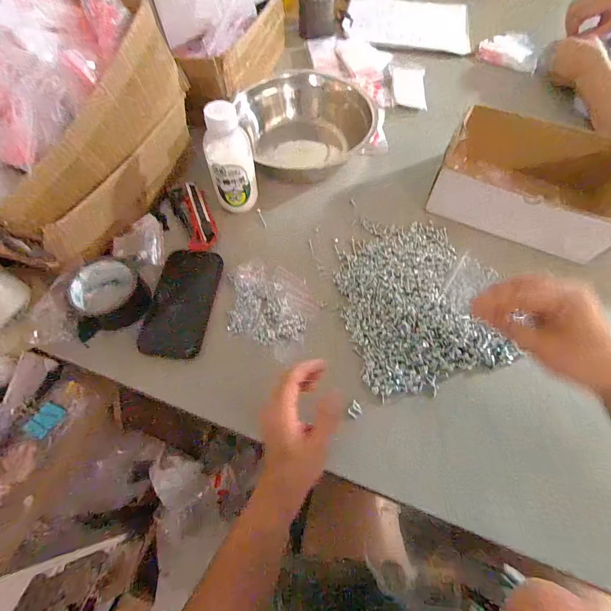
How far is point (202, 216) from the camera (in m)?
0.511
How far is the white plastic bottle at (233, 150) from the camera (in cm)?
46.9
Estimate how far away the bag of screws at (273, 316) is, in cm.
45.1
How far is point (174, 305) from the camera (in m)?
0.457
